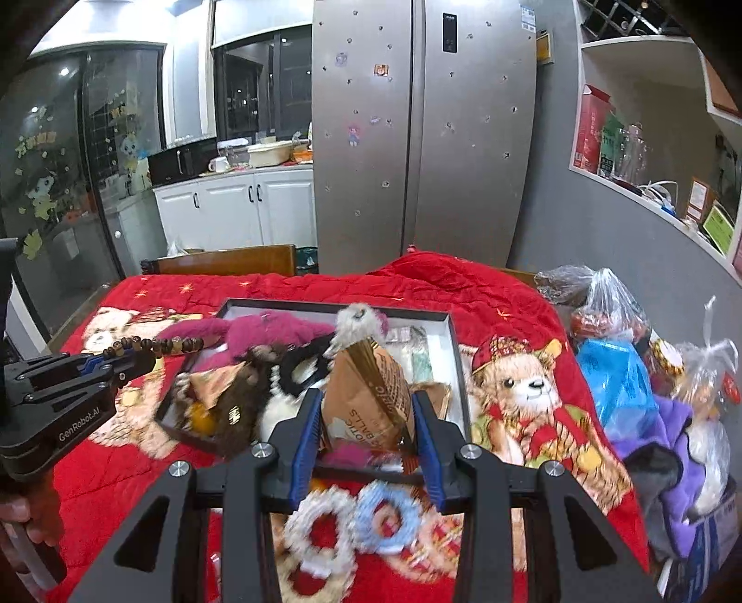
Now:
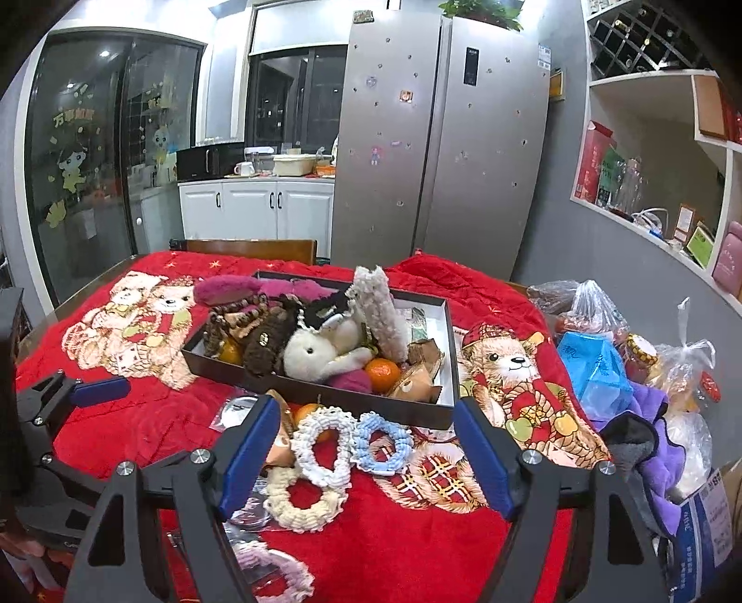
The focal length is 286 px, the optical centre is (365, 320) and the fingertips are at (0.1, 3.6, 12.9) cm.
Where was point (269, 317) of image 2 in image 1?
[238, 382]
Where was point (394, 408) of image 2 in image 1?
[396, 478]
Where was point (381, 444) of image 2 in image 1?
[385, 514]
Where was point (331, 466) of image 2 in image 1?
[332, 550]
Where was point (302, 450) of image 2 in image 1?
[297, 544]
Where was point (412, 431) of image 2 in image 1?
[419, 493]
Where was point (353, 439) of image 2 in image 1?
[353, 521]
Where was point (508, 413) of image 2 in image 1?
[526, 451]
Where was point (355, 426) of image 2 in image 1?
[354, 507]
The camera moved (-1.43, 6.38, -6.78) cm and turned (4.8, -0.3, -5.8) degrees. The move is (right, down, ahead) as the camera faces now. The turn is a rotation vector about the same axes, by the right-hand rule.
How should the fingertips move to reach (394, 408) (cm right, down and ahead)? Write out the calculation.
Same point in image 1: (396, 478)
Lens distortion: too large to triangulate
Depth by eye ≈ 26.5 cm
Right of the camera ≈ 2.8 cm
Down from the camera ≈ 8.5 cm
From the fingertips = (right, down, depth) - fingertips = (2.8, 8.5, 26.5) - (0.1, 3.6, 12.9) = (2.7, 4.9, 13.6) cm
Is that point where the fingertips would close? no
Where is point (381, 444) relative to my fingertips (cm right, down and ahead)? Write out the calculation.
Same point in image 1: (385, 514)
Lens distortion: too large to triangulate
Depth by eye ≈ 25.5 cm
Right of the camera ≈ 1.5 cm
Down from the camera ≈ 11.9 cm
From the fingertips = (right, down, depth) - fingertips = (1.5, 11.9, 25.5) - (0.1, 3.6, 12.9) = (1.4, 8.3, 12.6) cm
Is that point where the fingertips would close? no
